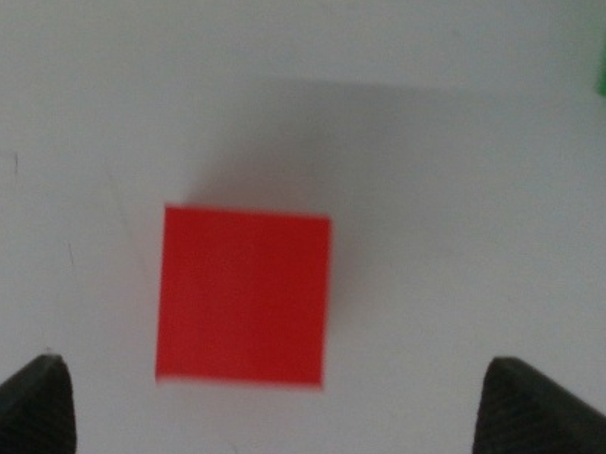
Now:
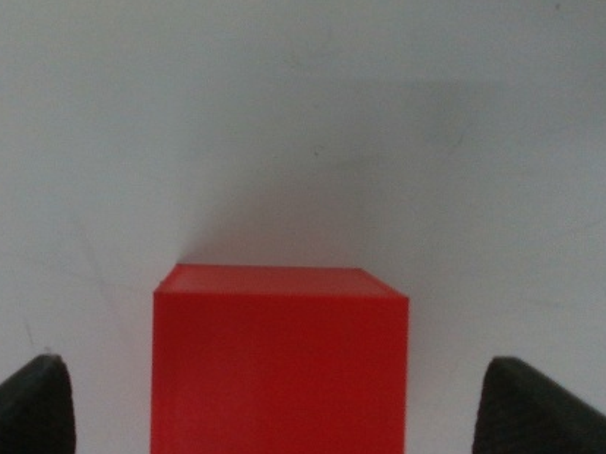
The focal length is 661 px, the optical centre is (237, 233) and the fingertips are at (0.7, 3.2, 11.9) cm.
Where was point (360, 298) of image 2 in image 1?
[299, 218]
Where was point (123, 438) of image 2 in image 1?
[136, 336]
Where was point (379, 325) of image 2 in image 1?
[310, 240]
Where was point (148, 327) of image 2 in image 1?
[157, 251]
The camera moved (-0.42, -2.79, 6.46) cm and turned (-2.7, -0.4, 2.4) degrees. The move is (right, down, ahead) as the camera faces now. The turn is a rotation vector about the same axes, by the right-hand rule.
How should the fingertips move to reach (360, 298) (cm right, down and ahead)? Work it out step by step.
Match in image 1: (299, 218)
Lens distortion: small
Without the rotation = (299, 218) rotated by (2.7, 0.4, -2.4) degrees = (302, 184)
Disparity in y = 184 − 298 = -114 px
Pixels from centre = 184 − 233 = -49 px
Depth = (focal length × move down − pixels from centre × move ahead) / disparity = (661 × (-2.79) − (-49) × 6.46) / (-114) = (-1844.19 − (-316.54)) / (-114) = -1527.65 / (-114) = 13.4 cm
Right of the camera = (x − centre x) × depth / focal length = (360 − 237) × 13.4 / 661 = 2.5 cm
Down from the camera = (y − centre y) × depth / focal length = (298 − 233) × 13.4 / 661 = 1.3 cm
From the fingertips = (right, down, depth) − fingertips = (2.5, 1.3, 13.4) − (0.7, 3.2, 11.9) = (1.8, -1.9, 1.5) cm
Would closing now pinch that exact spot? no
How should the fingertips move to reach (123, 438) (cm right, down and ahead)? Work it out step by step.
Match in image 1: (136, 336)
Lens distortion: small
Without the rotation = (136, 336) rotated by (2.7, 0.4, -2.4) degrees = (145, 308)
Disparity in y = 308 − 438 = -130 px
Pixels from centre = 308 − 233 = 75 px
Depth = (focal length × move down − pixels from centre × move ahead) / disparity = (661 × (-2.79) − 75 × 6.46) / (-130) = (-1844.19 − 484.5) / (-130) = -2328.69 / (-130) = 17.9 cm
Right of the camera = (x − centre x) × depth / focal length = (123 − 237) × 17.9 / 661 = -3.1 cm
Down from the camera = (y − centre y) × depth / focal length = (438 − 233) × 17.9 / 661 = 5.6 cm
From the fingertips = (right, down, depth) − fingertips = (-3.1, 5.6, 17.9) − (0.7, 3.2, 11.9) = (-3.8, 2.4, 6.0) cm
Would closing now pinch that exact spot? no
